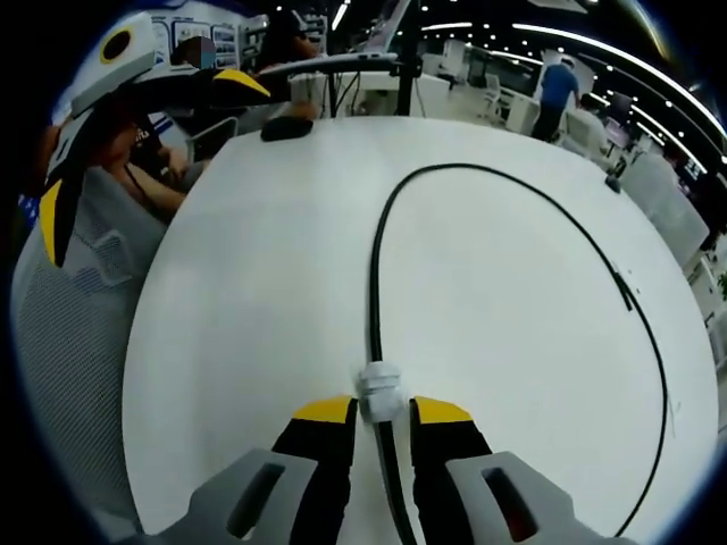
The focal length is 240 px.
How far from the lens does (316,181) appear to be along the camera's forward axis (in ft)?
0.851

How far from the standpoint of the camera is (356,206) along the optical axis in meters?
0.232

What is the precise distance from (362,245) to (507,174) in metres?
0.273

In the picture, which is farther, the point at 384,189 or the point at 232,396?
the point at 384,189

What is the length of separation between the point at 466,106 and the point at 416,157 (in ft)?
15.407

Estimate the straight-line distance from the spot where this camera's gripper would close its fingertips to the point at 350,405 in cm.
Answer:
3.8

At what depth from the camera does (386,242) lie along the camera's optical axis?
20.3 centimetres

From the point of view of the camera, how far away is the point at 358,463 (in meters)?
0.106

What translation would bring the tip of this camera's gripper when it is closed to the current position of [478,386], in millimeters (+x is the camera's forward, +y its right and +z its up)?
(8, 63, -4)

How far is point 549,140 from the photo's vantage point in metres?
2.136

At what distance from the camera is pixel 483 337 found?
0.154 metres

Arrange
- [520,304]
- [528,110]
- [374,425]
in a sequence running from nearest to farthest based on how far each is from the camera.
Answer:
[374,425] < [520,304] < [528,110]

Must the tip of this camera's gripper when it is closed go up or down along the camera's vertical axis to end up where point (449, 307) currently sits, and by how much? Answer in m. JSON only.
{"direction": "up", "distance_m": 0.044}

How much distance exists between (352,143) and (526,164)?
0.331 m

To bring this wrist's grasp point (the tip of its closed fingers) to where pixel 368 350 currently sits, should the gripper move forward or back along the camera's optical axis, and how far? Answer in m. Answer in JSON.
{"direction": "forward", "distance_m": 0.022}

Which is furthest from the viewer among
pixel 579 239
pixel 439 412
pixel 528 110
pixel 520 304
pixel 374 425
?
pixel 528 110

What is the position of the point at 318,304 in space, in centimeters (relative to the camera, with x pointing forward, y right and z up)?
(16.5, -3.9, -1.5)

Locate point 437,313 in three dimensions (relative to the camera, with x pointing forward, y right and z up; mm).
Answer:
(165, 44, -22)

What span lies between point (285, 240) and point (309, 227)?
0.082 ft

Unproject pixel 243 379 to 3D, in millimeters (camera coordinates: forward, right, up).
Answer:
(129, -84, -62)

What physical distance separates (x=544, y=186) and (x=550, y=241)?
166 millimetres

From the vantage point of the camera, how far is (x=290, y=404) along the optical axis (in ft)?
0.405

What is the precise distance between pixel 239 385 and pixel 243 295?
0.228 feet

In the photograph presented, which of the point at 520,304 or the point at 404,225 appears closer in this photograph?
the point at 520,304

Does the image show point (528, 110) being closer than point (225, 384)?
No

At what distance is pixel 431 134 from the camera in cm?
38.0

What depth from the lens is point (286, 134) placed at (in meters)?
0.340
